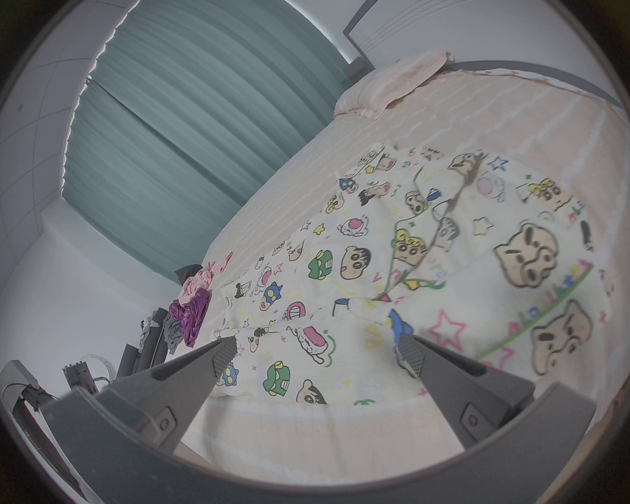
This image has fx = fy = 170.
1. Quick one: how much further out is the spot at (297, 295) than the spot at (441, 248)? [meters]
0.115 metres.
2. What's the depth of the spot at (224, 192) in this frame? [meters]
1.488 metres.
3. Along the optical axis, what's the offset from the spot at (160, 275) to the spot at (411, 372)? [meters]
-1.884 metres.
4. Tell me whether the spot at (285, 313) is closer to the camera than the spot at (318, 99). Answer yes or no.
Yes.
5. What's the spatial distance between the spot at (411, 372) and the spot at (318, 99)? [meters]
1.679 metres.
